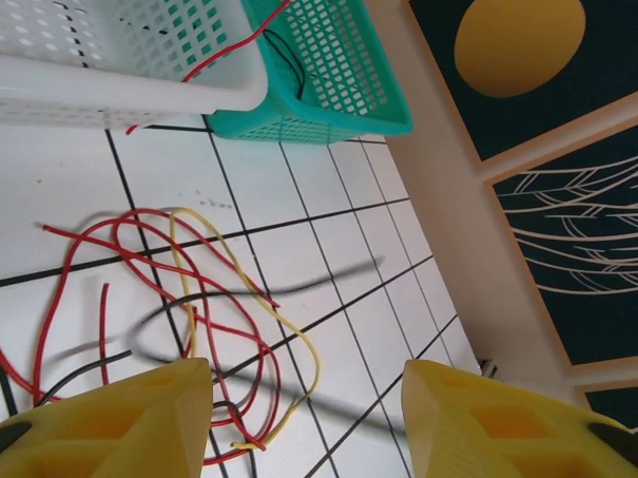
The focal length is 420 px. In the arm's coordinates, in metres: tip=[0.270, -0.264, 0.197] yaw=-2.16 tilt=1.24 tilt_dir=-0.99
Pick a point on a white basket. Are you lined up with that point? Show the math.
White basket: at (68, 48)
Where the gripper would land if lowered straight down: (12, 444)
Offset right in the image ≈ -0.055 m (as if seen from straight overhead; perspective puts the point's pixel right of the landing spot)
Offset up in the image ≈ 0.247 m
Image right, in the arm's axes = (cos(yaw), sin(yaw)) = (cos(-2.16), sin(-2.16)) = (-0.556, -0.831)
Image up, in the arm's axes = (-sin(yaw), cos(yaw)) = (0.831, -0.556)
Move = offset right · image right + offset up · image up = -0.055 · (-0.556, -0.831) + 0.247 · (0.831, -0.556) = (0.236, -0.092) m
Target = tip + move = (0.270, -0.264) + (0.236, -0.092) = (0.506, -0.356) m
Length of the move = √(0.236² + (-0.092)²) = 0.253 m
Lined up (within 0.02 m)? 0.253 ≥ 0.02, so no
